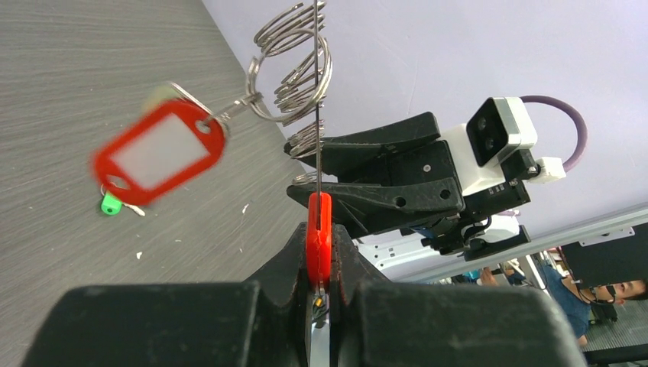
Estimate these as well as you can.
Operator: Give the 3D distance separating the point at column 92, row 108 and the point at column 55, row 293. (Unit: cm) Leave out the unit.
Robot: 26.7
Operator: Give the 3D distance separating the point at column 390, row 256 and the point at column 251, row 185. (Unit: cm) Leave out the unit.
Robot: 31.7
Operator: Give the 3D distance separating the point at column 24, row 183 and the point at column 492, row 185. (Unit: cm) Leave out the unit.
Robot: 49.4
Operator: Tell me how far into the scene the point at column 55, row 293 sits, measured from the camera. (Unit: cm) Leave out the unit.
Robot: 35.7
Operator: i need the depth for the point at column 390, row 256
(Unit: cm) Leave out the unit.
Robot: 60.6
